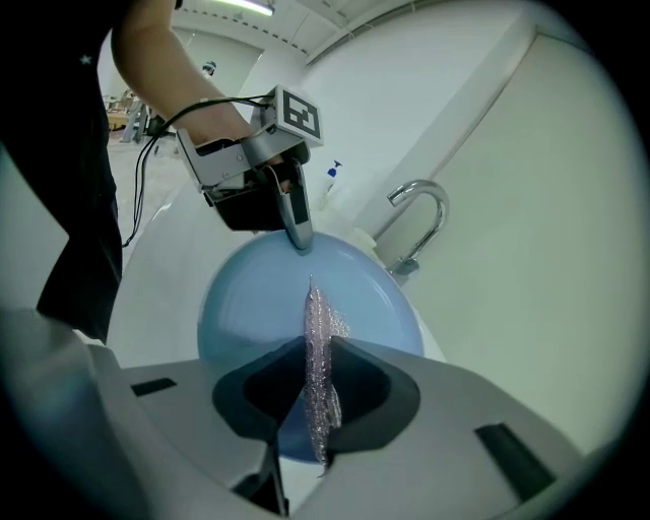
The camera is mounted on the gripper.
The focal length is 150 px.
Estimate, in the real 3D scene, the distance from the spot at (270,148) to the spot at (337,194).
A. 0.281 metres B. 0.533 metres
B

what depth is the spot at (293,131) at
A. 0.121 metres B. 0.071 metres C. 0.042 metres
A

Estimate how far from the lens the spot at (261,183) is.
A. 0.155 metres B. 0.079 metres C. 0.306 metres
A

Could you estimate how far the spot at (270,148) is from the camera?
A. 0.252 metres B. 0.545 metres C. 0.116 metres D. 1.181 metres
C

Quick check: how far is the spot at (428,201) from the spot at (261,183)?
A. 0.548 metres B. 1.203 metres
A

